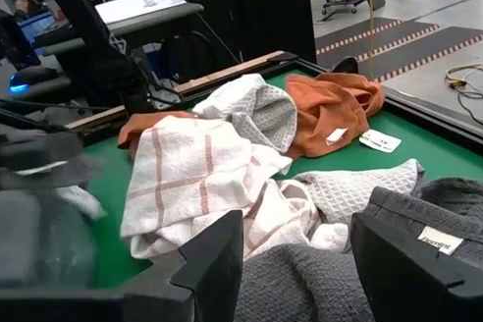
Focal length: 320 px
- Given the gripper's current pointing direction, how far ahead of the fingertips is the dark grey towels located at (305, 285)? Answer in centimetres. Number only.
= 2.1
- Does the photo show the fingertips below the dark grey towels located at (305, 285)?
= no
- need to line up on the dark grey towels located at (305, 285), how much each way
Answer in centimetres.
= 0.6 right / 4.4 down
